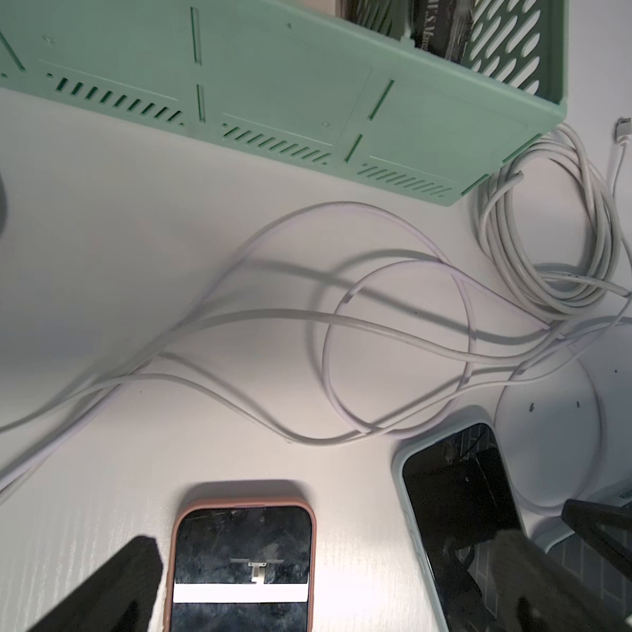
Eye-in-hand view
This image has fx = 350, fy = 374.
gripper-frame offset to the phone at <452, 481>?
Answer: right 7.7 cm, then down 8.5 cm, then forward 9.5 cm
